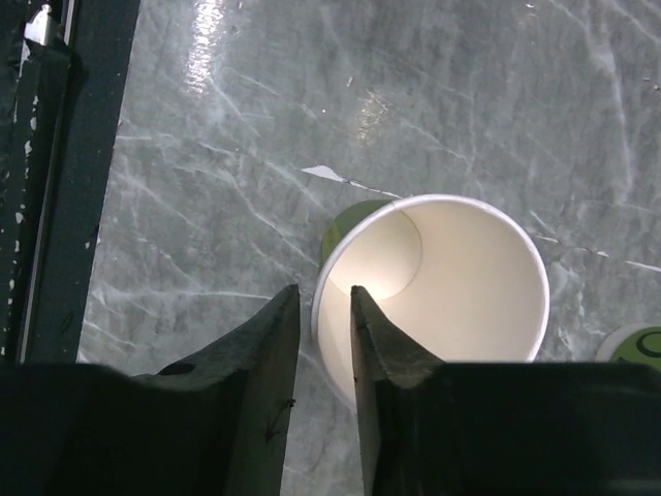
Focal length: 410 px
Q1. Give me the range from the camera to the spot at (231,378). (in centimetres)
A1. I'd say 6.9 centimetres.

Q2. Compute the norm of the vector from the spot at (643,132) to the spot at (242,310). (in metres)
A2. Somewhere around 0.278 metres.

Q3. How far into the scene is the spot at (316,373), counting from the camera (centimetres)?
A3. It's 26.3 centimetres away.

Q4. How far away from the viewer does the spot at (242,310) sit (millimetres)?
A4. Roughly 248 millimetres.

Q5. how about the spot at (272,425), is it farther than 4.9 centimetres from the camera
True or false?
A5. True

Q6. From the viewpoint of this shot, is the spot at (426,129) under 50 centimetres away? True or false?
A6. True

